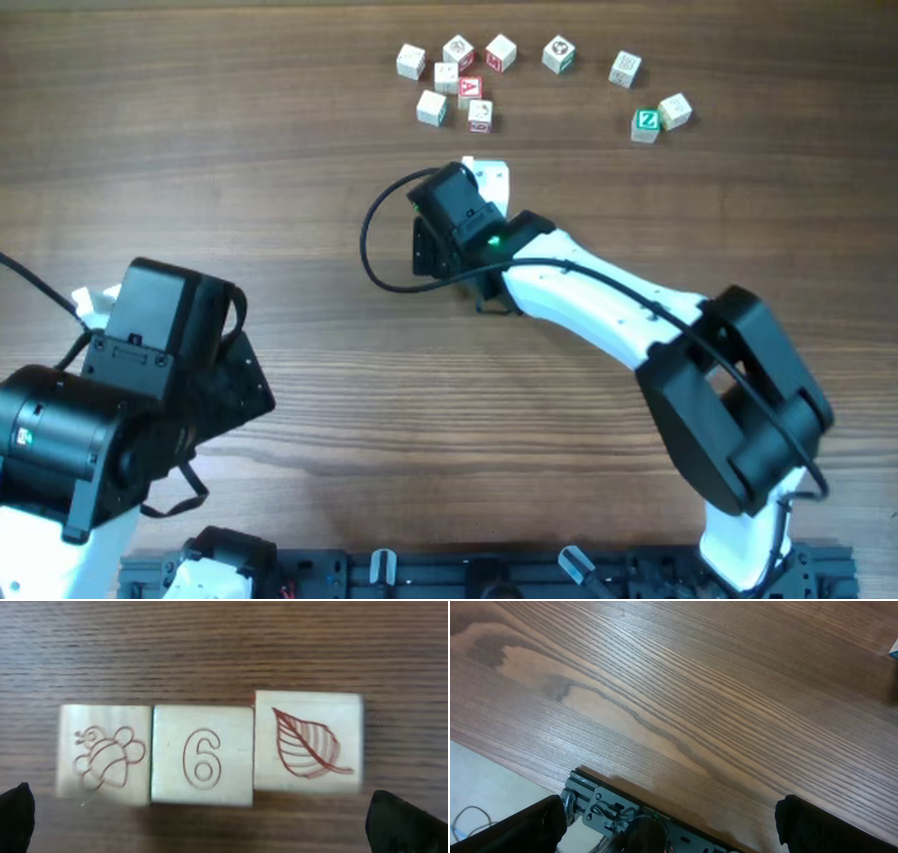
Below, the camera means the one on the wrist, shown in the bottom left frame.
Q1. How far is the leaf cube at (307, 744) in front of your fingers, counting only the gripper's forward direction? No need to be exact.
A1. About 1 cm.

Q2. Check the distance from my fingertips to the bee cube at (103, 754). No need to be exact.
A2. 3 cm, roughly.

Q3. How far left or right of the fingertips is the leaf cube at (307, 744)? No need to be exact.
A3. Something like 3 cm to the right.

